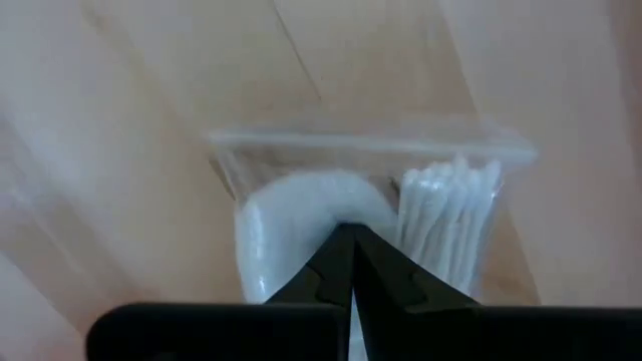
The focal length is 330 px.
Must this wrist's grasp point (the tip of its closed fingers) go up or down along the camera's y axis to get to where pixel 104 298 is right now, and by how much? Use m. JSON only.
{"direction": "down", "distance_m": 0.026}

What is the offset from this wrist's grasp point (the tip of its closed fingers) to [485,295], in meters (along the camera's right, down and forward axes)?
(0.051, 0.025, 0.014)

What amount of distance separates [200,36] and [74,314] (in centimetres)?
11.5

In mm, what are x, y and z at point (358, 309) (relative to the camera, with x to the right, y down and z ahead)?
(10, 35, 88)

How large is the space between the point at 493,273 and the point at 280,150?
8.9 centimetres

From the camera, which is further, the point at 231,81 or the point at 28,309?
the point at 28,309

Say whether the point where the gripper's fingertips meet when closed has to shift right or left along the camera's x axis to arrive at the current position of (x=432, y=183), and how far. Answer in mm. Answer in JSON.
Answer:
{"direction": "right", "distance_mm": 25}

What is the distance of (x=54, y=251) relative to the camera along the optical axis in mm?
115

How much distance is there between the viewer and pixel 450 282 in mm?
113

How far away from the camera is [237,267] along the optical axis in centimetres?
11.6

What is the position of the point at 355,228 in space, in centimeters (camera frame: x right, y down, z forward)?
(1.0, 1.4, 10.0)

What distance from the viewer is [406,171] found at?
0.105 m

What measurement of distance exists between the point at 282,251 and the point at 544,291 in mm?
101

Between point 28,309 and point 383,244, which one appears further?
point 28,309

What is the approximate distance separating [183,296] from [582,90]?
0.494 feet

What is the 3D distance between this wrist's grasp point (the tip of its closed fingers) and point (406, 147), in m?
0.034

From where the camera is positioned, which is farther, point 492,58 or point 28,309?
point 28,309

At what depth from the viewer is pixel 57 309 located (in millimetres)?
123

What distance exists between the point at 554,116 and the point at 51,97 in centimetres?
15.3

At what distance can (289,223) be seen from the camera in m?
0.105

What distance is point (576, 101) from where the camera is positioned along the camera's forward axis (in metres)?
0.099

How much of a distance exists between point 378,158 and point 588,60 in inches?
2.63

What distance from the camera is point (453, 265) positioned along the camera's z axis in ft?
0.366

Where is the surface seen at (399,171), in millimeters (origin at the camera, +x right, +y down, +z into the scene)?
(25, -3, 105)

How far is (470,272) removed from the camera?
0.114m
